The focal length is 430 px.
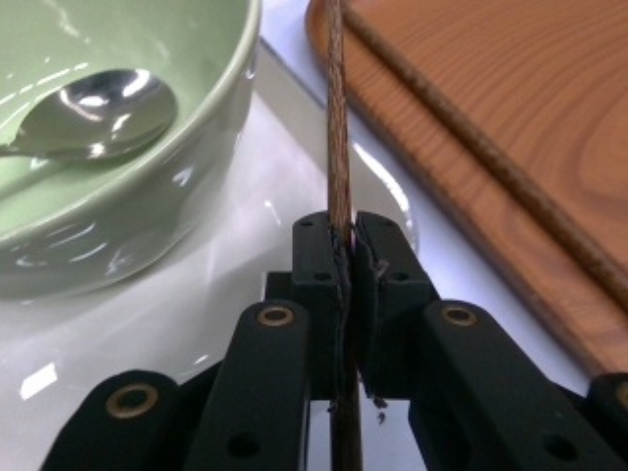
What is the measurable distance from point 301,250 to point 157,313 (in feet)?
0.20

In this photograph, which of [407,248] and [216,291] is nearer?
[407,248]

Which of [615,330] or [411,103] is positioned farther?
[411,103]

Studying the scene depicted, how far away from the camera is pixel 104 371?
0.12 metres

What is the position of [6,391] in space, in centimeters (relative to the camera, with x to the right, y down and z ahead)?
(-8.6, 4.4, 11.6)

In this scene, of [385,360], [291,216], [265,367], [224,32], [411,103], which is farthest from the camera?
[411,103]

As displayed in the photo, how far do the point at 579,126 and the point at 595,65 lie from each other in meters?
0.03

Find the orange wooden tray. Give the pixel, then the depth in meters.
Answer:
[574, 118], 0.158 meters

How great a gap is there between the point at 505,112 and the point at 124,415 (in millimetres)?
157

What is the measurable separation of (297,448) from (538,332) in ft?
0.34

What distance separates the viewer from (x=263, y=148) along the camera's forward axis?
0.15 metres

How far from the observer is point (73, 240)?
0.07 meters

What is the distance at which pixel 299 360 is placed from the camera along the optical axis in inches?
2.43

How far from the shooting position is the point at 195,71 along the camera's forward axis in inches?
5.46

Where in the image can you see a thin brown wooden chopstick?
(338, 126)

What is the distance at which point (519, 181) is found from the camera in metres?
0.14

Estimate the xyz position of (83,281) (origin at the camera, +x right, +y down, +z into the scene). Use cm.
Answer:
(-5.2, 1.0, 9.5)

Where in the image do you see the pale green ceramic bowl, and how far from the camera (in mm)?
(181, 148), 73 mm

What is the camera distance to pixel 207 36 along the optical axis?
0.13 metres

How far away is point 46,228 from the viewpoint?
0.06 m
